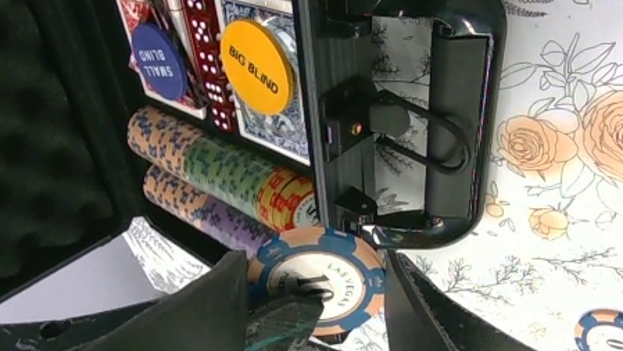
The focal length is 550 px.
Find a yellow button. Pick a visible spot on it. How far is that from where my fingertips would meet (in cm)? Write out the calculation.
Where the fingertips would meet: pixel (317, 266), depth ≈ 14.9 cm
Yellow button: pixel (254, 60), depth ≈ 25.8 cm
Ahead = object depth − fingertip depth = 25.8 − 14.9 = 10.9 cm
Right of the fingertips ≈ -3.1 cm
Down from the fingertips ≈ -8.5 cm
Straight-line distance = √(ahead² + right² + down²) = √(10.9² + (-3.1)² + (-8.5)²) = 14.2 cm
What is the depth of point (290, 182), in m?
0.31
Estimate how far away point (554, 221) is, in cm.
24.1
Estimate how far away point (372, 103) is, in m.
0.24
